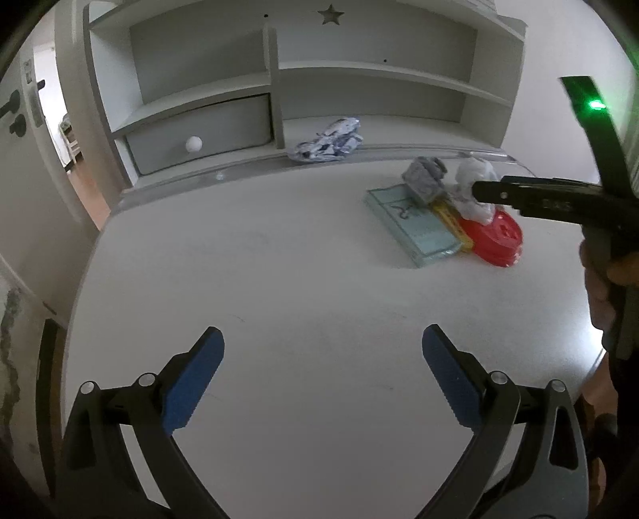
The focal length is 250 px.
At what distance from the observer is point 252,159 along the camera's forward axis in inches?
12.14

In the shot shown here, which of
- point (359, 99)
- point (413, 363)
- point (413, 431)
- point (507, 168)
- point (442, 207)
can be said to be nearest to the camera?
point (413, 431)

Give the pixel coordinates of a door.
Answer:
(24, 120)

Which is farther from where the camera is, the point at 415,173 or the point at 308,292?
the point at 415,173

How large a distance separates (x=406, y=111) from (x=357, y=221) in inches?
15.80

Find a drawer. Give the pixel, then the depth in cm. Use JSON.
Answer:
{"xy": [200, 134], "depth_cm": 28.3}

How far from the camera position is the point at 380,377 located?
14.0cm

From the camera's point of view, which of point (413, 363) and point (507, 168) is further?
point (507, 168)

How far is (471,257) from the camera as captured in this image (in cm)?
20.4

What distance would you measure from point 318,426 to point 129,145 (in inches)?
16.12

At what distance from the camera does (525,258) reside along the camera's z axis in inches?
8.00

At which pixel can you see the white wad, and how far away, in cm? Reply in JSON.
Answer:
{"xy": [474, 207], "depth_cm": 19.5}

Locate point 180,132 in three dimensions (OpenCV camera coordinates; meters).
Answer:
(-0.196, -0.177, 0.270)

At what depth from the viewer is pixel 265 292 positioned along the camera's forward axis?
18.0 centimetres

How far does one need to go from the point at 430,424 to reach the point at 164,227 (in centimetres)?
29.8

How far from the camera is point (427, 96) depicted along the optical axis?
425mm

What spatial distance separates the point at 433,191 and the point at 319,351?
180 millimetres

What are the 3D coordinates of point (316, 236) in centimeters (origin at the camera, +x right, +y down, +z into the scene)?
(-0.3, -2.0, 21.8)

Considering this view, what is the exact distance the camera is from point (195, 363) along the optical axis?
76 millimetres

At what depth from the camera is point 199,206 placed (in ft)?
0.816
